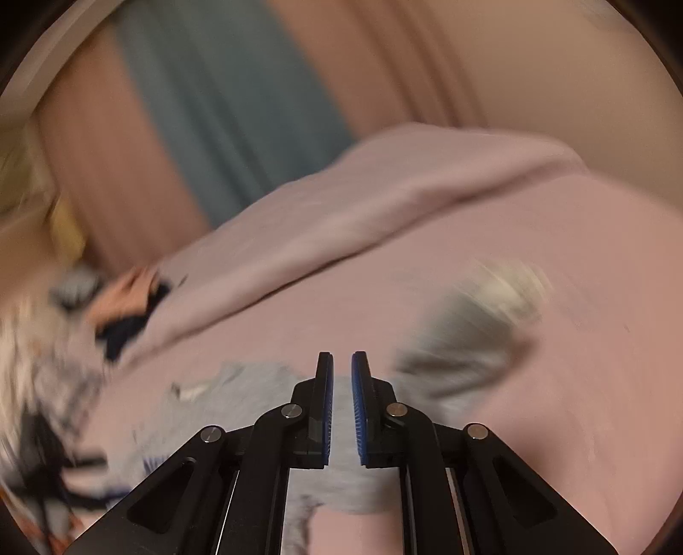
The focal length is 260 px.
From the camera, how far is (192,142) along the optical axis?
0.988 meters

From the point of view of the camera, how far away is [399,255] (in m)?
0.397

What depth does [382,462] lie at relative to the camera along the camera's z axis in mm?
72

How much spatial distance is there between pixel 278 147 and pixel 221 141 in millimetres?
291

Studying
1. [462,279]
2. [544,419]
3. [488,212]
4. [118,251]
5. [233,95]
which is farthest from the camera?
[118,251]

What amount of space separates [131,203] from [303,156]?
1.006m

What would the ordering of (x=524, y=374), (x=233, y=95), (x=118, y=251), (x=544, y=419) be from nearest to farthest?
(x=544, y=419)
(x=524, y=374)
(x=233, y=95)
(x=118, y=251)

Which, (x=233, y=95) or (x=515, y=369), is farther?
(x=233, y=95)

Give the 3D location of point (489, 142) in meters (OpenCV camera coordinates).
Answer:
(0.334, -0.340, 0.449)

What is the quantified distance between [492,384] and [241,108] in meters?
1.358

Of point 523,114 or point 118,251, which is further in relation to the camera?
point 118,251

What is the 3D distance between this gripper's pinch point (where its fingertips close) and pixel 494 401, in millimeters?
142

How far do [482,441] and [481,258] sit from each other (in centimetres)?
28.9

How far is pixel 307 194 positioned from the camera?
744 mm

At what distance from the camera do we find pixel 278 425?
76 millimetres

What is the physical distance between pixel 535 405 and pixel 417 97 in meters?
1.338

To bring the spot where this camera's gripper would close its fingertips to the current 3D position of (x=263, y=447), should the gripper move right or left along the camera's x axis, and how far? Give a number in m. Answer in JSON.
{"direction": "left", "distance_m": 0.024}

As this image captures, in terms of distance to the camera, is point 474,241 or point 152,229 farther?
point 152,229

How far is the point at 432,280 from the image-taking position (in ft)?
1.050

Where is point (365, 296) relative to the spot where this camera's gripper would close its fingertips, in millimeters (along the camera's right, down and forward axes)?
(33, -32, 231)

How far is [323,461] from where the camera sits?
72 millimetres

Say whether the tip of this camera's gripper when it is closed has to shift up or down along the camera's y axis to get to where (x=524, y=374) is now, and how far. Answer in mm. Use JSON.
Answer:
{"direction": "down", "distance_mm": 32}

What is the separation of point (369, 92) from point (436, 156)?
2.604 ft

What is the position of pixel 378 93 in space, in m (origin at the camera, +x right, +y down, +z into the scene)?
(0.177, -0.942, 0.966)

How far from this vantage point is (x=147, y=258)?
4.179 feet

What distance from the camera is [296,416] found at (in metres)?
0.082

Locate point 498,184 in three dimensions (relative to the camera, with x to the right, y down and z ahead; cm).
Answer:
(30.4, -21.2, 40.9)
